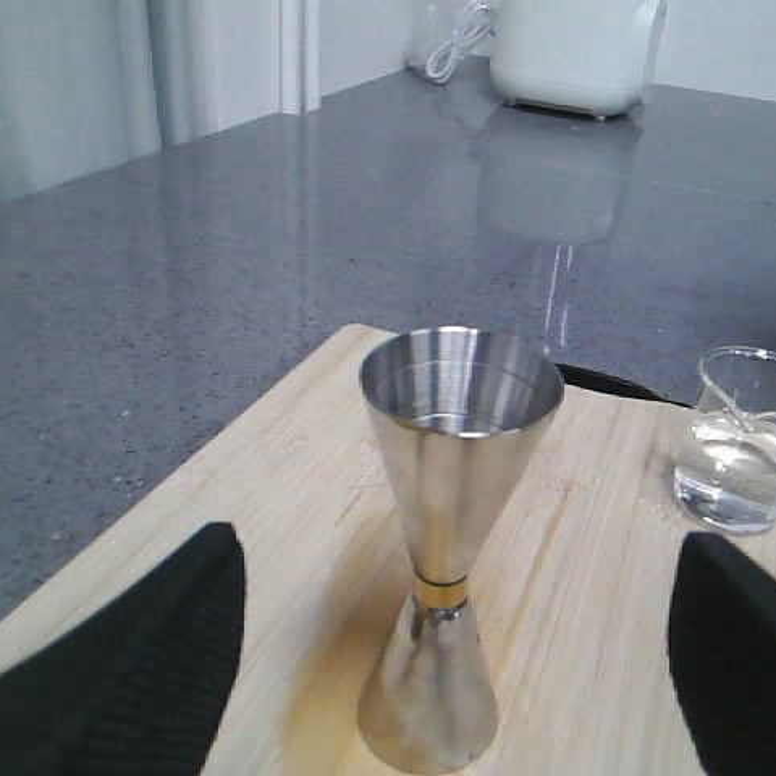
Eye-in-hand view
1. Give the straight-line distance between the jigger at (x=461, y=400) and the tool tip. [centimetres] A rough figure will do.
9
